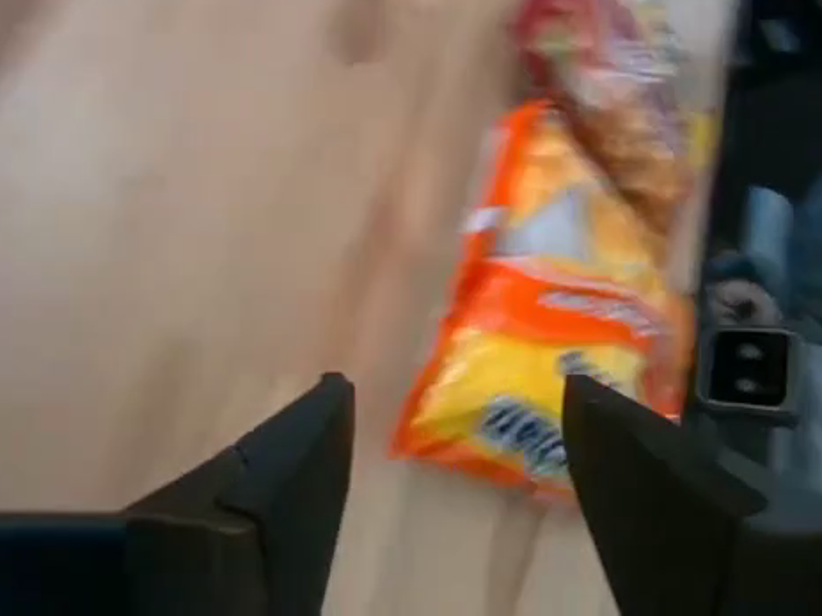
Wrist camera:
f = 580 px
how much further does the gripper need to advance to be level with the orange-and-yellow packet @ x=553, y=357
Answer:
49 mm in the pointing direction.
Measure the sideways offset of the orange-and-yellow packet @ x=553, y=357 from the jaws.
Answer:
29 mm to the right, approximately.
